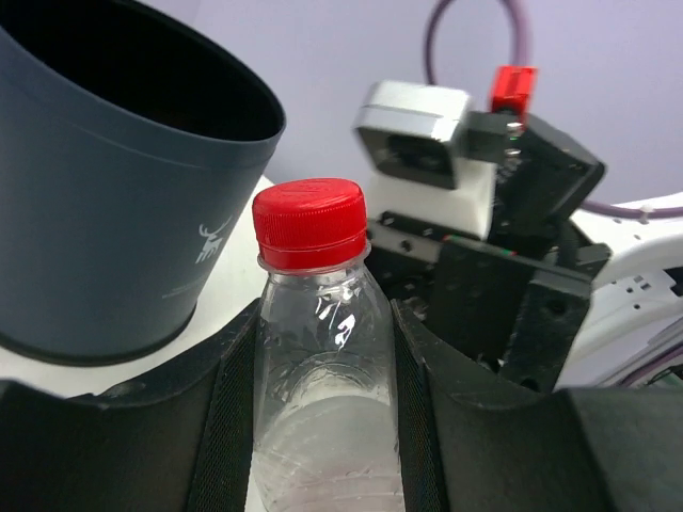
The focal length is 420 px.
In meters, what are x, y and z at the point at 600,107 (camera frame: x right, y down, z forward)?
(0.340, -0.205, 0.555)

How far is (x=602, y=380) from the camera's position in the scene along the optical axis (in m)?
0.710

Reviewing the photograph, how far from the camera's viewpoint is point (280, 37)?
76.0 centimetres

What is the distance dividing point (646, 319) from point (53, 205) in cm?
53.3

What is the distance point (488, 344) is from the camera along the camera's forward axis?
18.7 centimetres

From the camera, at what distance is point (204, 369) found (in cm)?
8.4

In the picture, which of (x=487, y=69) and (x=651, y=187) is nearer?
(x=651, y=187)

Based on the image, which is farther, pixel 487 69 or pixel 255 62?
pixel 255 62

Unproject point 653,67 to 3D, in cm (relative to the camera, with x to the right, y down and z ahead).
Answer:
(38.5, -24.2, 51.9)

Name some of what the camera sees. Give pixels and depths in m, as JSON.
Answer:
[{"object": "bottle", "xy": [320, 352], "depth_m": 0.121}, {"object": "bin", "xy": [96, 213], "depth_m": 0.283}]

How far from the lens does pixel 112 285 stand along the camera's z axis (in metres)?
0.330

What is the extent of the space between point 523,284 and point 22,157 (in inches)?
11.97

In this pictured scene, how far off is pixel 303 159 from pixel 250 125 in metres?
0.417

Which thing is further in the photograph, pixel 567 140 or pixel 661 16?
pixel 661 16

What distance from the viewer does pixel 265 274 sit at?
2.020 feet

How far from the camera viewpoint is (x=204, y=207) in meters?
0.318

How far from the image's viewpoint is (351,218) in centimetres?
11.5

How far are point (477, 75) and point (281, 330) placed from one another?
64.7cm
